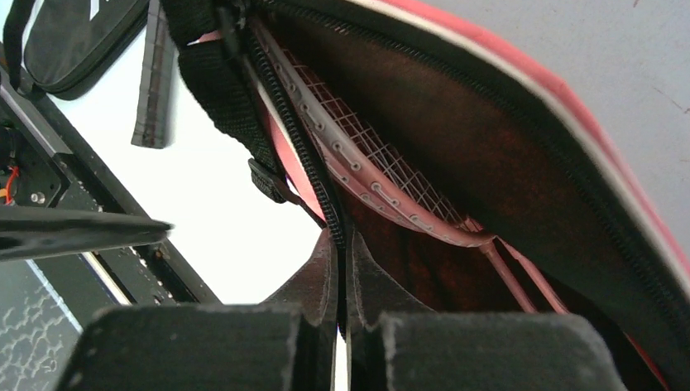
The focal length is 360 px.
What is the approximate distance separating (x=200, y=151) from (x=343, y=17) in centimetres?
30.3

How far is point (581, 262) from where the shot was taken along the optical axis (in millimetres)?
126

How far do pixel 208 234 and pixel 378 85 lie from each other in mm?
295

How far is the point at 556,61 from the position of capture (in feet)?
0.911

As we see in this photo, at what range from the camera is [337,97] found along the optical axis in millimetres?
135

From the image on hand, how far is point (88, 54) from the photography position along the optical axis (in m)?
0.387

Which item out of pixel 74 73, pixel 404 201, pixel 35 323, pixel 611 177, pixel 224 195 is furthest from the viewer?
pixel 35 323

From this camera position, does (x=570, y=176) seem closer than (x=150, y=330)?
No

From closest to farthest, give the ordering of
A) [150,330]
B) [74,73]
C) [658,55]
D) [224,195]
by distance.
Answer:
[150,330] → [658,55] → [224,195] → [74,73]

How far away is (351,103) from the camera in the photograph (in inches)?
5.43

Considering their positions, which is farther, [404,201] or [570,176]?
[404,201]

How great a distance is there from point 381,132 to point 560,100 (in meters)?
0.064

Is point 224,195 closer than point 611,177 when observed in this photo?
No

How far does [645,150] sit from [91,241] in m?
0.338

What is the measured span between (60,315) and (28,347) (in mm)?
69

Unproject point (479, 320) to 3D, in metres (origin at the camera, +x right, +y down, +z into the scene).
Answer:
(0.013, 0.012, 0.033)

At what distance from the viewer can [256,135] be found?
0.422 ft

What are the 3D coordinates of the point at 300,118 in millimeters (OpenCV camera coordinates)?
(-15, -26, 122)

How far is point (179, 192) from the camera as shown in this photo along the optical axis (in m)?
0.377

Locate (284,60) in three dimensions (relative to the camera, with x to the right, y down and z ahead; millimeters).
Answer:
(-20, -45, 119)

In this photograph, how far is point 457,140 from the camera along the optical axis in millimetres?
127

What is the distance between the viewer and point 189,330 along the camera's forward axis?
0.106 feet
